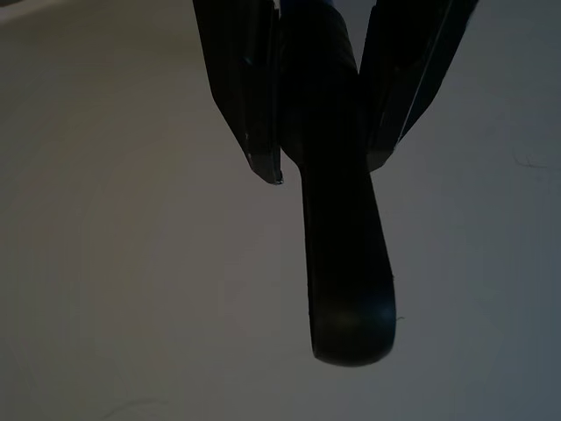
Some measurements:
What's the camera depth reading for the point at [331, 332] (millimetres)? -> 58 mm
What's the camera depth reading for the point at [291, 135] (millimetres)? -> 76 mm
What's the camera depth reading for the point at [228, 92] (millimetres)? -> 68 mm
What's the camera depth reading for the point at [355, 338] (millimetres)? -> 57 mm
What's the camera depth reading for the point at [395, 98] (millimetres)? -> 70 mm
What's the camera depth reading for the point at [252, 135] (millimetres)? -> 75 mm
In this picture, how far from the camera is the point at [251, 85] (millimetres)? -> 66 mm
